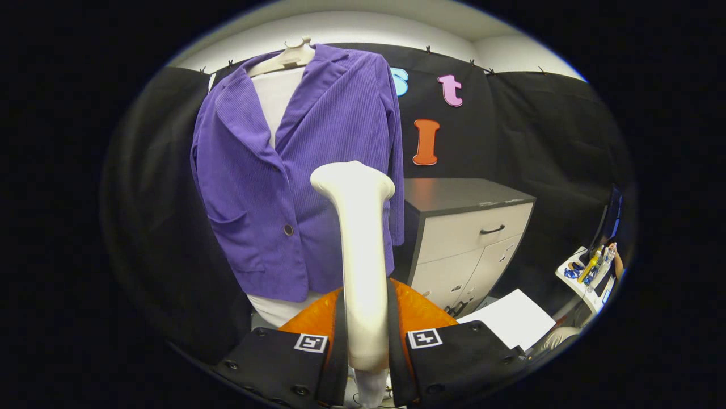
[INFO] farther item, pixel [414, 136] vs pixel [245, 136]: pixel [414, 136]
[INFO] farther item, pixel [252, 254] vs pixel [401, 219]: pixel [401, 219]
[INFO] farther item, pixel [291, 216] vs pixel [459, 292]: pixel [459, 292]
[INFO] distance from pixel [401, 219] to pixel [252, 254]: 344 millimeters
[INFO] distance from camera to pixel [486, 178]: 1132 millimeters
